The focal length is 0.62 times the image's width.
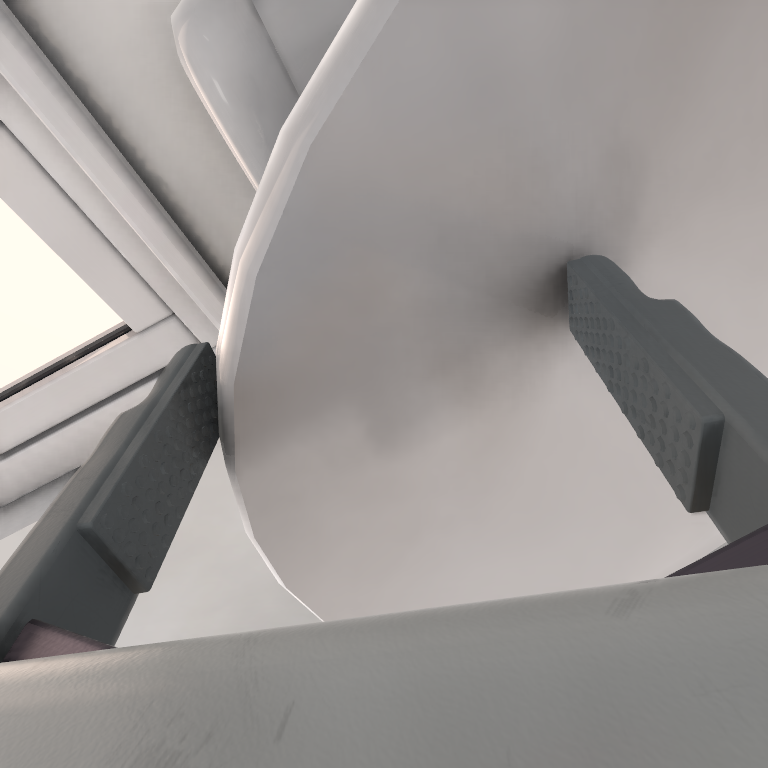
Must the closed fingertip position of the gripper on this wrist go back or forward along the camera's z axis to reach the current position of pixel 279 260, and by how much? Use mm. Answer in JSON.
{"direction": "back", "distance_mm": 42}

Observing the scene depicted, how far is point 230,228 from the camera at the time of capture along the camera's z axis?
375 millimetres

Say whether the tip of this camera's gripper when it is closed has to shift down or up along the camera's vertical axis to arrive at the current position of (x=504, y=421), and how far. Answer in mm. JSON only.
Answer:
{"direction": "down", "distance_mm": 27}

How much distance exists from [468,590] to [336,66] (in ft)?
0.646

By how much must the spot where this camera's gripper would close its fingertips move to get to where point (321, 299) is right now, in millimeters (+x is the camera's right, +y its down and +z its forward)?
(-15, -5, -33)

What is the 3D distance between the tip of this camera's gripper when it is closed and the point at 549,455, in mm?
81

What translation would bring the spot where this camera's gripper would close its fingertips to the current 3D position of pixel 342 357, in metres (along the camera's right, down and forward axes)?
(-0.011, 0.008, -0.023)

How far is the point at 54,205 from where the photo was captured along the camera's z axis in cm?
39.1

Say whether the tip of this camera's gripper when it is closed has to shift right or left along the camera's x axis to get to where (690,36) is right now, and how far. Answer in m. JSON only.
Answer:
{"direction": "right", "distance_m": 0.070}

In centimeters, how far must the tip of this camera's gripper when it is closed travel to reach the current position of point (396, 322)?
2.2

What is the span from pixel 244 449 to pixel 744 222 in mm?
167

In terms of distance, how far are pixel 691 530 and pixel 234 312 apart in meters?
0.283

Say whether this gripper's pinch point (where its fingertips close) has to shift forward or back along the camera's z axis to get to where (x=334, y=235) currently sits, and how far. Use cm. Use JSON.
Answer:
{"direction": "back", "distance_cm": 4.0}

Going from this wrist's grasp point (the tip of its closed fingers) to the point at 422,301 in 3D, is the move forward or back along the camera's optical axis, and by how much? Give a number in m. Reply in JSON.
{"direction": "back", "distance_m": 0.022}

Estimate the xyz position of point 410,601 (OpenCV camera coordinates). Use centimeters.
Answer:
(1.1, 8.8, 19.8)

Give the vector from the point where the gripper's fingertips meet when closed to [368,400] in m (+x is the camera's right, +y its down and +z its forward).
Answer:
(-0.005, 0.019, -0.012)

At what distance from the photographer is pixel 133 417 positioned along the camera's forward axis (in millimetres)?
117

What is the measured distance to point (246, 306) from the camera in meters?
0.107

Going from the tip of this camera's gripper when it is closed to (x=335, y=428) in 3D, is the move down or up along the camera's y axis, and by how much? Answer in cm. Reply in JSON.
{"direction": "down", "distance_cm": 2.6}

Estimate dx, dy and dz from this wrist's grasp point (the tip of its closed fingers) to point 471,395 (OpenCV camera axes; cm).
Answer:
(2.6, 1.8, 0.3)
